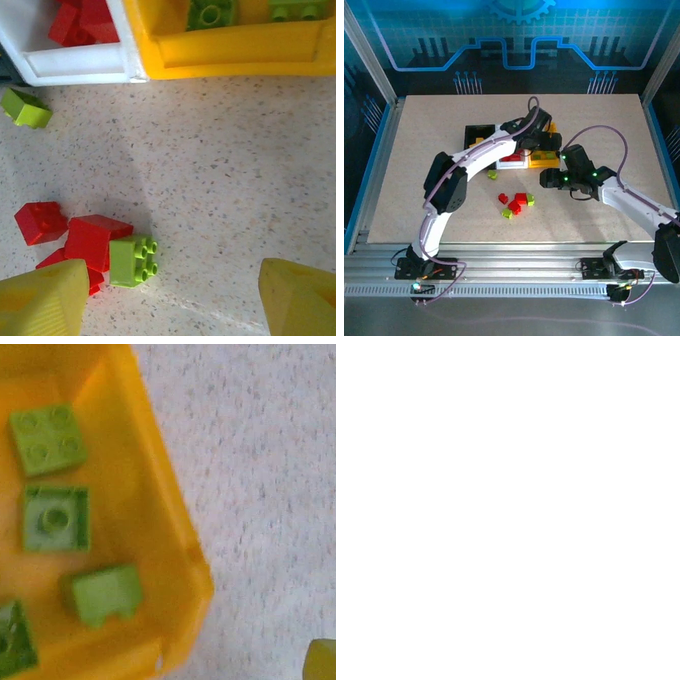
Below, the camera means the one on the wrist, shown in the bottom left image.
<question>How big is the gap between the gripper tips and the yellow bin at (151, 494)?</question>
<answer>I estimate 7 centimeters.</answer>
